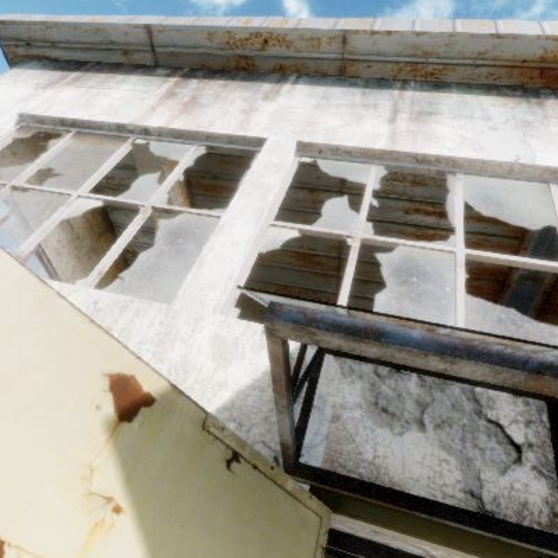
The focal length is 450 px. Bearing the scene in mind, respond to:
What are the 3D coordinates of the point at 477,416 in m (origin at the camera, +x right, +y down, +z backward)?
(1.23, 0.84, -2.86)

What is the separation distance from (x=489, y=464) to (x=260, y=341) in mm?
1600

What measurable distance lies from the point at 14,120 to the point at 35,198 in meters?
2.18

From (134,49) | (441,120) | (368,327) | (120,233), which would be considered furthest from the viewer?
(120,233)

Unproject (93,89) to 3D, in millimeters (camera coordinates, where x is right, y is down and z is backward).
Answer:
(-2807, -2886, -6488)

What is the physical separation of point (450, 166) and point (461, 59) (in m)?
2.09

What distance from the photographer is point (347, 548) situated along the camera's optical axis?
2833mm

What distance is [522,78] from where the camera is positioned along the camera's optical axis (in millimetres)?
5836

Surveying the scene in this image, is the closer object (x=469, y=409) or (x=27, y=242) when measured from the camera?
(x=469, y=409)

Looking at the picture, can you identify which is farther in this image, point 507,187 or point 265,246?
point 265,246

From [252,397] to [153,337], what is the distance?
2.99 ft

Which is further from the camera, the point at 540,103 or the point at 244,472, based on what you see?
the point at 540,103

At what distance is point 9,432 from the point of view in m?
1.44

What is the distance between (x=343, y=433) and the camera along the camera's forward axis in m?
2.84

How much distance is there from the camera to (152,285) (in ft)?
38.9

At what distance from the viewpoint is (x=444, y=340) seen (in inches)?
58.0

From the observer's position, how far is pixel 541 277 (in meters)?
8.28

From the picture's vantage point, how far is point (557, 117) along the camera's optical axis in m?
5.19

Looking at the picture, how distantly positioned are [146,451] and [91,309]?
2.13m

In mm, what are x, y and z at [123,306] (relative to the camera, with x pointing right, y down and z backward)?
(-1250, 206, -3610)

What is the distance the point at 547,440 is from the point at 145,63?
7.36 meters

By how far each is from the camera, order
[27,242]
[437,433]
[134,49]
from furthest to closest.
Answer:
[134,49] → [27,242] → [437,433]

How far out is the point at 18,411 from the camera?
1.47m
